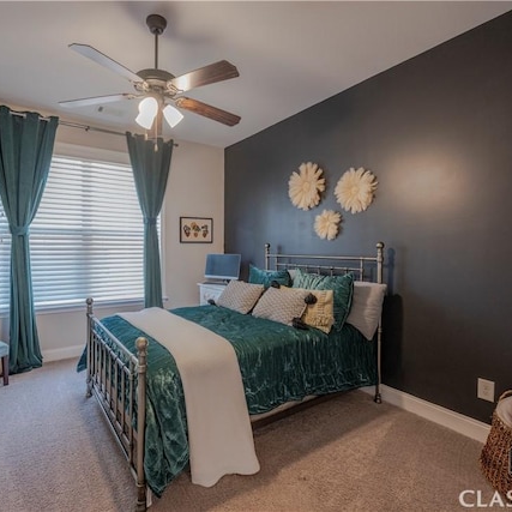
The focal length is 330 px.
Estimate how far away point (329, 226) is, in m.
3.322
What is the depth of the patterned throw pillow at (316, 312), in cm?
258.8
